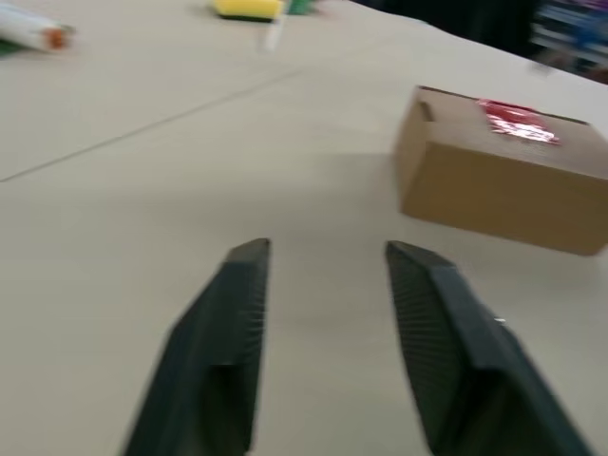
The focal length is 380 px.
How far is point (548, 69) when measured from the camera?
2.168 feet

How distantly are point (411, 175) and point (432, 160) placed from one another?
22 millimetres

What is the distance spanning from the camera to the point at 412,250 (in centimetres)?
9.7

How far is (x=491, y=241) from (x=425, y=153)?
0.269ft

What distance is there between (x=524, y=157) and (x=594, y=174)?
4.3 centimetres

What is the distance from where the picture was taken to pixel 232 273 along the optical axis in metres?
0.07

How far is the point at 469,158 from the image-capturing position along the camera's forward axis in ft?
0.76

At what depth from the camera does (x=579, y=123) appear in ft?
0.96

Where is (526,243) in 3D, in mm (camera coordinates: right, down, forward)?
(157, 10, 260)

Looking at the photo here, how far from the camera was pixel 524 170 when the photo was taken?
0.760ft

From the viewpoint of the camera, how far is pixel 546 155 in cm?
24.1

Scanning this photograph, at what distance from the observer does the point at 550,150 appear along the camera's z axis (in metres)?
0.25

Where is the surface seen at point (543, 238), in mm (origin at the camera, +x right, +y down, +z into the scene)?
(166, 7, 254)

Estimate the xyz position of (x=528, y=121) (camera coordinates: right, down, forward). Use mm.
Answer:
(172, -82, 281)

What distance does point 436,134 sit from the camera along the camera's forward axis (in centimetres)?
23.8
